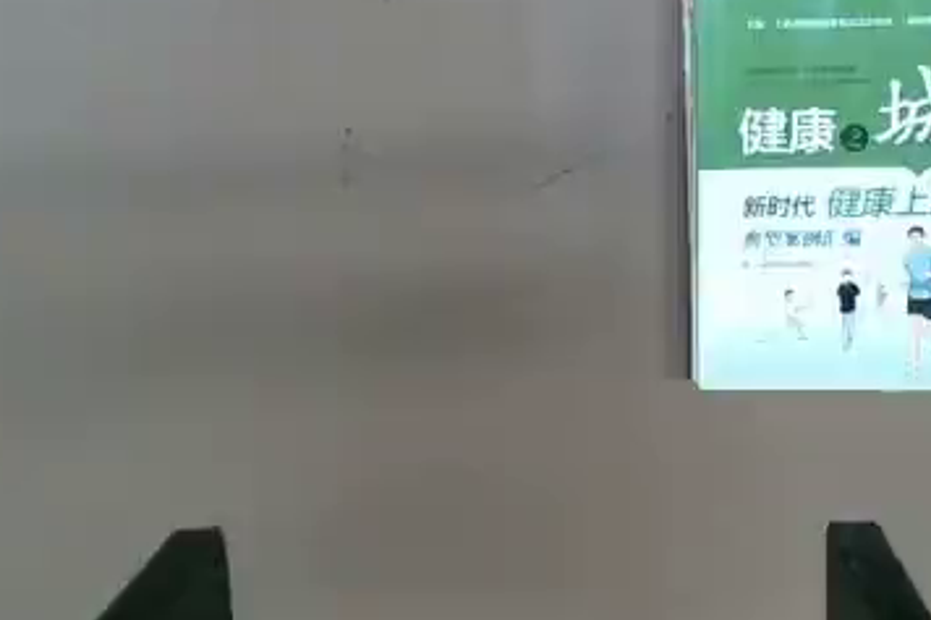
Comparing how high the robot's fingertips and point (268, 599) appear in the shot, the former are higher.
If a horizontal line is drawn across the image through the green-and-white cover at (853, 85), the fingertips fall below it.
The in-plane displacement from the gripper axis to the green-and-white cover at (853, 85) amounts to 14.9 cm right and 5.7 cm up.
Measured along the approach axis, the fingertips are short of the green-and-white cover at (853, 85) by 40.2 cm.
